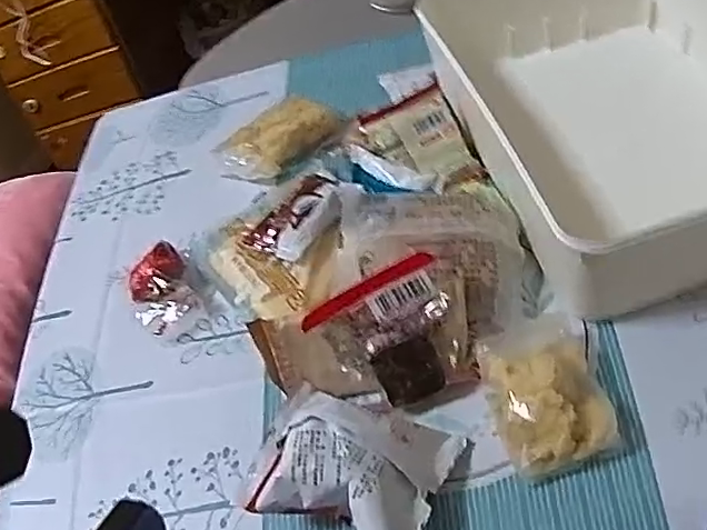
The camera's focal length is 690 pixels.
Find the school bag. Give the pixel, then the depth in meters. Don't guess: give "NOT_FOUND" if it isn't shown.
NOT_FOUND
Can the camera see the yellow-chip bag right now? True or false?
true
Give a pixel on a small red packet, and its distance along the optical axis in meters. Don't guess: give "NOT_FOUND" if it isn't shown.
(157, 277), 0.479m
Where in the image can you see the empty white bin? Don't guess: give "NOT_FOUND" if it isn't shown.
(646, 138)
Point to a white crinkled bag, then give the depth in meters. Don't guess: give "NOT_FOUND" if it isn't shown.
(351, 460), 0.345m
